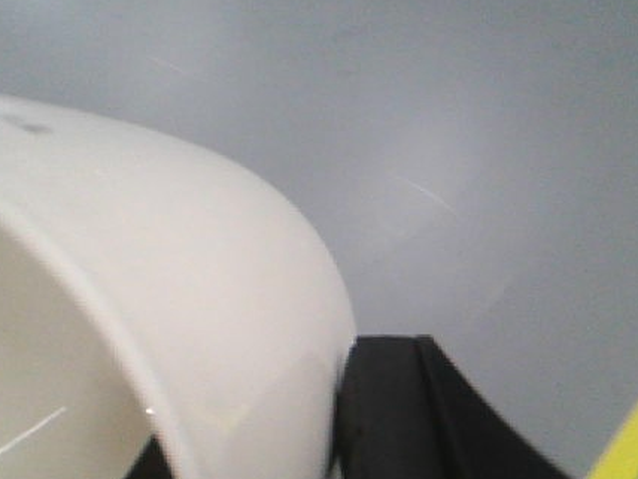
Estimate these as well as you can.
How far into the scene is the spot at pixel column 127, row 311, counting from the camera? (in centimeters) Roughly 8.6 cm
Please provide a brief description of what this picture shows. The picture is a blurry close view of a large white rounded object on the left, with a black object at the bottom and a yellow patch in the lower right corner, against a plain grey surface.
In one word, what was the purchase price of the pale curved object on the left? Unknown
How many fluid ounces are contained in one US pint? One US pint contains 16 US fluid ounces.
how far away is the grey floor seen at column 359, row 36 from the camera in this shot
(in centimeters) Roughly 187.1 cm
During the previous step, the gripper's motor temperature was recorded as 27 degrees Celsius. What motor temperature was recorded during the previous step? 27 degrees Celsius
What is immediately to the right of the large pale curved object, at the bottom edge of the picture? A black object
